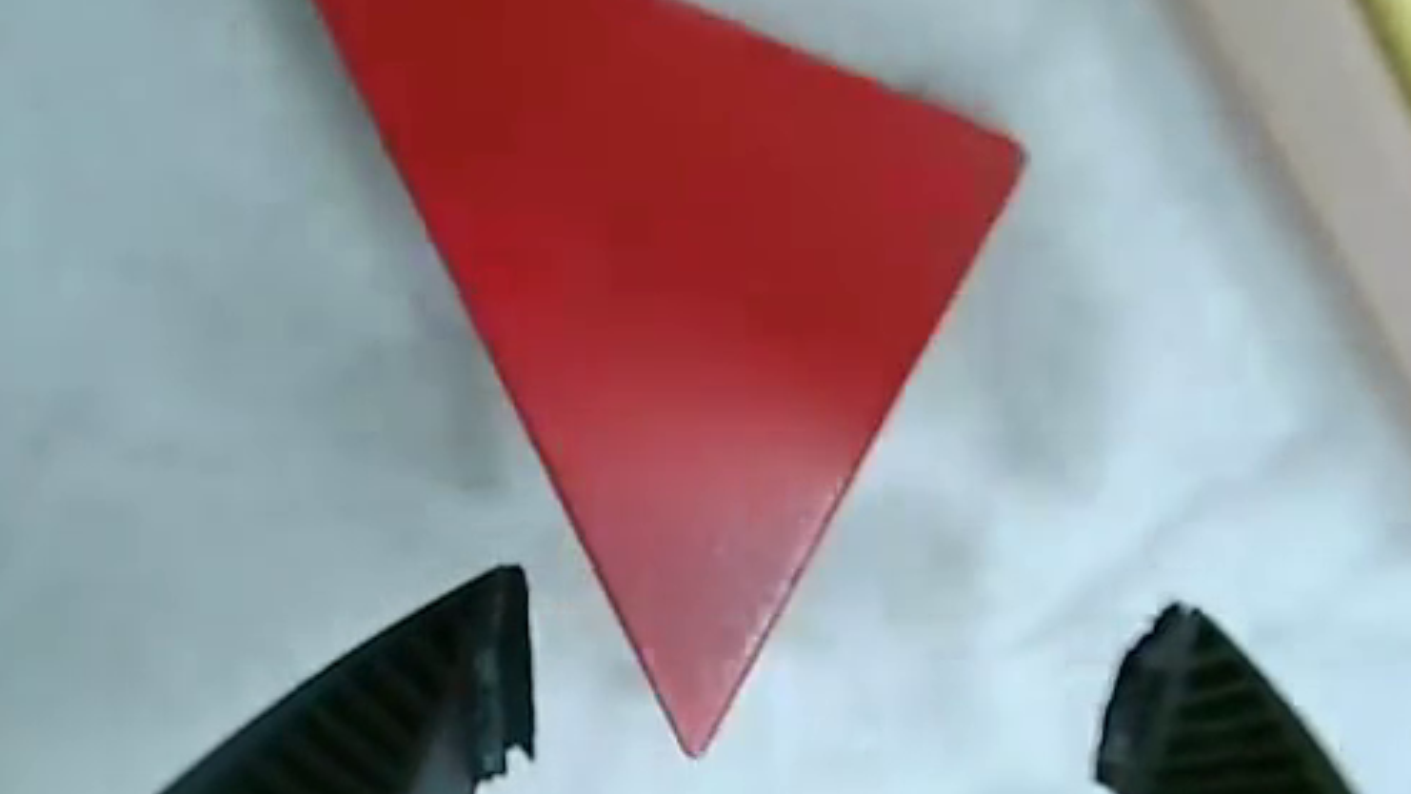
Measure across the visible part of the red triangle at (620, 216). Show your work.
Actual size ≈ 4.2 cm
Opposite edges: (461, 296), (886, 86)
Size in pixels = √((886 − 461)² + (296 − 86)²) = 474 px
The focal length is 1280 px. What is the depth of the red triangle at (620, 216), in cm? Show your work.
Distance = focal length × actual size ÷ size in pixels = 1280 × 4.2 ÷ 474 = 11.3 cm
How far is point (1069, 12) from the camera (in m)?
0.113
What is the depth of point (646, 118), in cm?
11.3
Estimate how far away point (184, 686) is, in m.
0.145
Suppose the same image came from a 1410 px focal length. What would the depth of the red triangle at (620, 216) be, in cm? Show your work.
Distance = focal length × actual size ÷ size in pixels = 1410 × 4.2 ÷ 474 = 12.5 cm
